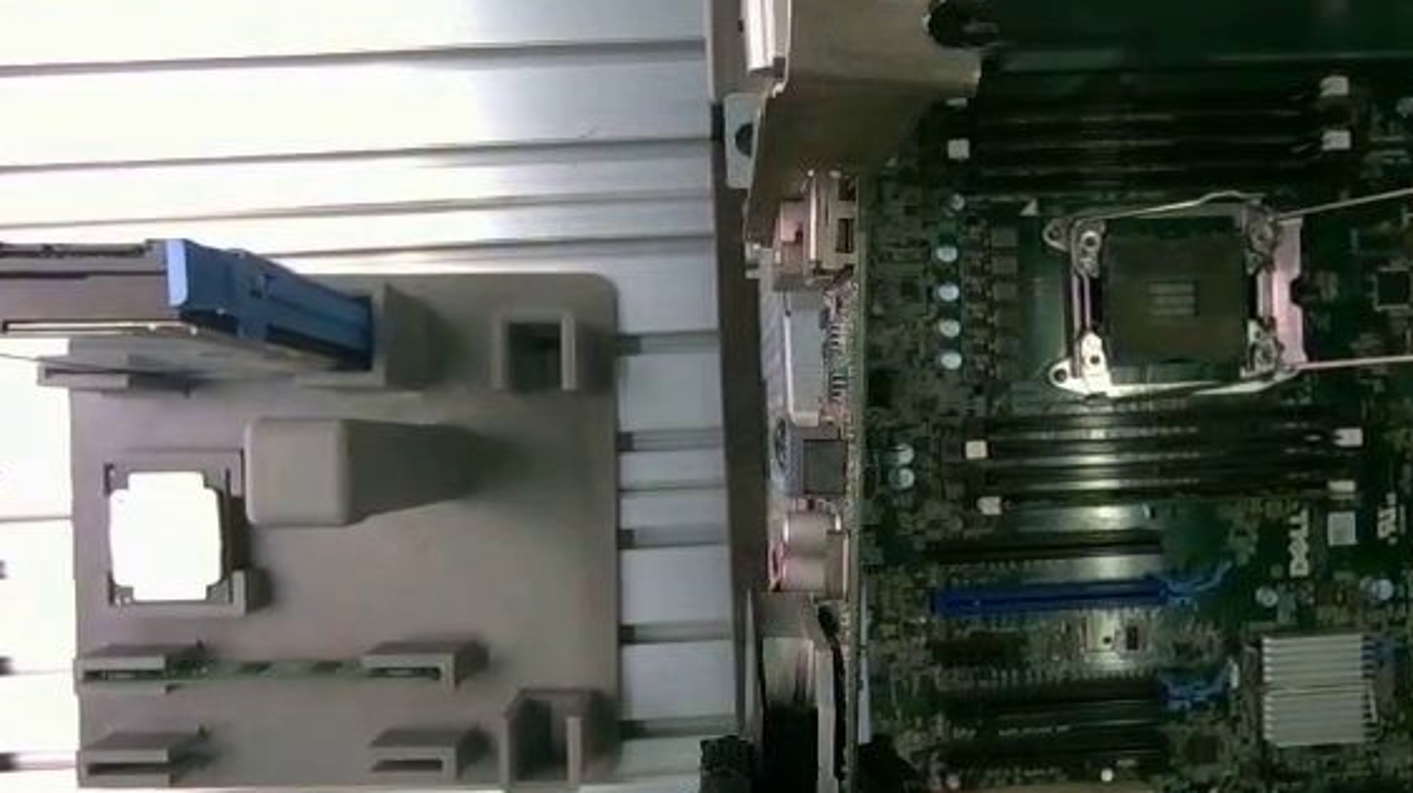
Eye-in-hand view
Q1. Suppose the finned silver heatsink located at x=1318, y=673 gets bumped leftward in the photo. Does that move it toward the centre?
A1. yes

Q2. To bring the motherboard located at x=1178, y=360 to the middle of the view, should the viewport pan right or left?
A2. right

